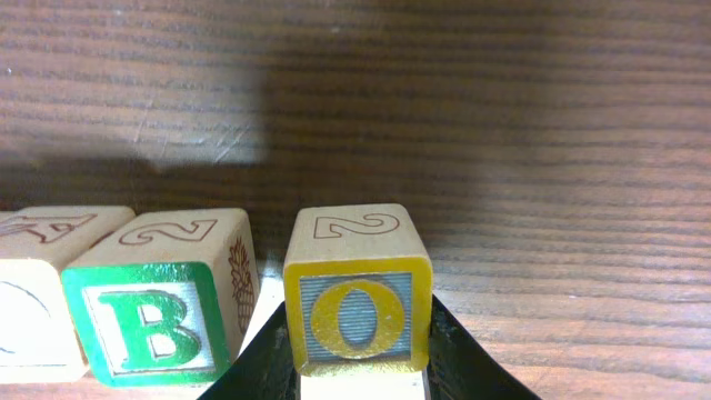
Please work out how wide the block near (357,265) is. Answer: Around 32mm.
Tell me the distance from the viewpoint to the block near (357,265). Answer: Around 76mm.
